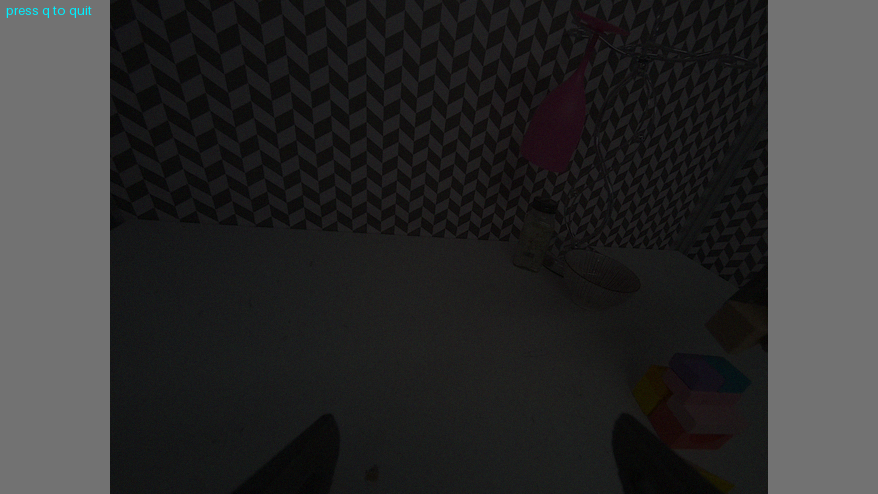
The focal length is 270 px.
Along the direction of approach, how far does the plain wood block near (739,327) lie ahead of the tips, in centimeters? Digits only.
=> 11.8
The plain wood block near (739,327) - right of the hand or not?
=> Yes
